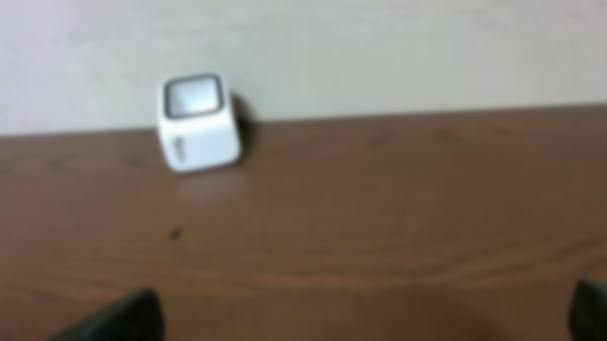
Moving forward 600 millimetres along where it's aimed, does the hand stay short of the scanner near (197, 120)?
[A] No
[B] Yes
A
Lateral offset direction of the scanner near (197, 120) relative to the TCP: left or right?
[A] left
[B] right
A
